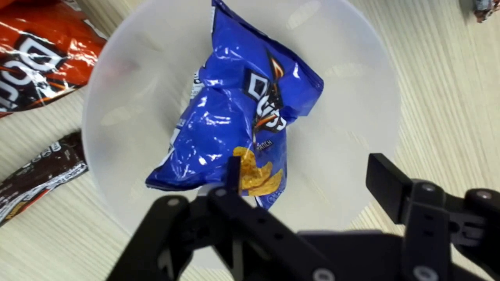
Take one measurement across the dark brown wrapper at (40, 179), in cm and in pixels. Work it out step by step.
Actual size ≈ 3.0 cm
Edge pixels: (29, 162), (48, 192)
Size in the image = √((48 - 29)² + (192 - 162)²) = 36 px
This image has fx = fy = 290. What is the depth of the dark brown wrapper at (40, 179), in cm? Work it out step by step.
Distance from the camera = focal length · actual size / size in the image = 290 · 3.0 / 36 = 24.2 cm
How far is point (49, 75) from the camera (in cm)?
18.5
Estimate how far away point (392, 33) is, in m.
0.261
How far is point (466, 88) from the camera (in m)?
0.296
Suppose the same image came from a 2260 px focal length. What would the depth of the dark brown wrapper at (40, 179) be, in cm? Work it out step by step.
Distance from the camera = focal length · actual size / size in the image = 2260 · 3.0 / 36 = 188.3 cm
